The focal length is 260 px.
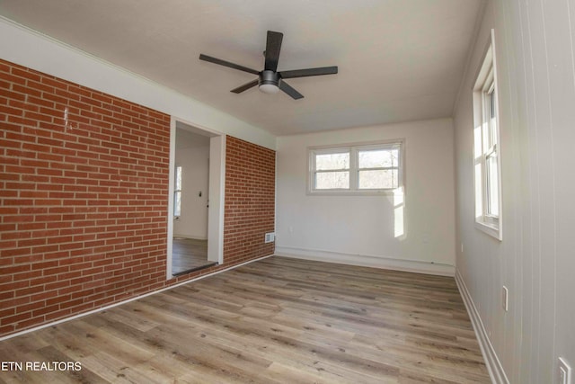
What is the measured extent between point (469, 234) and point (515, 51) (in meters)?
2.02

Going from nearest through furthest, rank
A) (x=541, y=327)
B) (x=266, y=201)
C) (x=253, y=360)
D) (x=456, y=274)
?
(x=541, y=327), (x=253, y=360), (x=456, y=274), (x=266, y=201)

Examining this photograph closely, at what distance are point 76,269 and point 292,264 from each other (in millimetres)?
3131

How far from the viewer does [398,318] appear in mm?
2551

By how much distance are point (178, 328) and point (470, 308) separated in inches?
110

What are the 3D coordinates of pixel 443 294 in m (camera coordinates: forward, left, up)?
(3.24, -1.95, -1.28)

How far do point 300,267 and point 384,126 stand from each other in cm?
294

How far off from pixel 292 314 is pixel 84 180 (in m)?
2.44

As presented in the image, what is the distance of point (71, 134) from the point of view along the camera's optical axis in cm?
243

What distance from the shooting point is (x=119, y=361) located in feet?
5.93

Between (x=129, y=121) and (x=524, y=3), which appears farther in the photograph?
(x=129, y=121)

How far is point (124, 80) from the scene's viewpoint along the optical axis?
9.46 ft

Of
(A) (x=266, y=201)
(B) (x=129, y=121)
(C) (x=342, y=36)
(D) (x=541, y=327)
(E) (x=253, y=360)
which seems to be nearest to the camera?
(D) (x=541, y=327)

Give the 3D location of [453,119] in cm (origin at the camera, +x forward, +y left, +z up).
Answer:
(413, -264, 116)

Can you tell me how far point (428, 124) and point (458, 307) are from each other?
9.51 feet

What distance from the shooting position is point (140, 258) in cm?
300

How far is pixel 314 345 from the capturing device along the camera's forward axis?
205 cm

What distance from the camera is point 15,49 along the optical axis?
2.13 metres

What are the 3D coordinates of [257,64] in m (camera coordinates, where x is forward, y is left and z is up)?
(2.71, 0.31, 1.33)

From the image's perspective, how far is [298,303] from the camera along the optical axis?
9.57 ft

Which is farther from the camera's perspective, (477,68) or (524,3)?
(477,68)

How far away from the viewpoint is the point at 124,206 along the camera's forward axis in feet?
9.34
